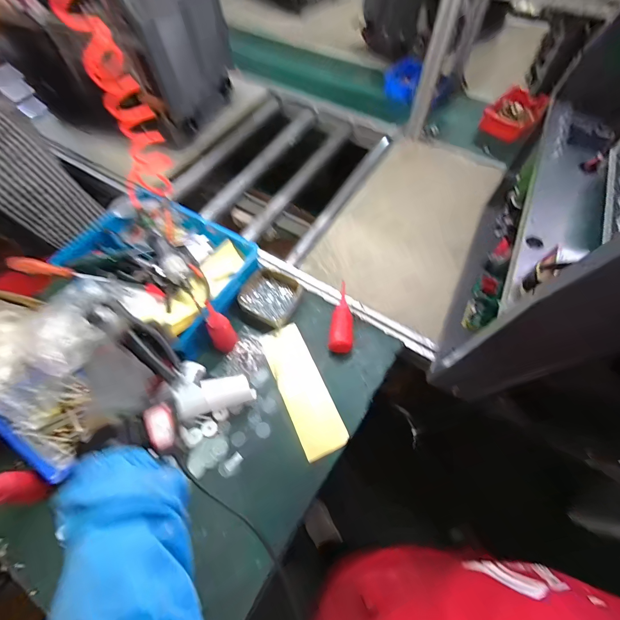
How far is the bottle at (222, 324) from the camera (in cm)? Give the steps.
Edges: (205, 303), (232, 350)
Physical size: about 10.7 cm
Apparent size = sqrt((232 - 205)^2 + (350 - 303)^2) = 54 px
Focal length: about 310 px
Distance = focal length * physical size / apparent size = 310 * 10.7 / 54 = 61.4 cm
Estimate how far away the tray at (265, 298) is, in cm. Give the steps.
Edges: (242, 286), (295, 311)
Physical size: about 12.9 cm
Apparent size = sqrt((295 - 242)^2 + (311 - 286)^2) = 59 px
Distance = focal length * physical size / apparent size = 310 * 12.9 / 59 = 67.8 cm
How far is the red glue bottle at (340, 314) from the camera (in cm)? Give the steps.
Edges: (343, 281), (339, 355)
Physical size: about 16.1 cm
Apparent size = sqrt((343 - 339)^2 + (355 - 281)^2) = 74 px
Distance = focal length * physical size / apparent size = 310 * 16.1 / 74 = 67.4 cm
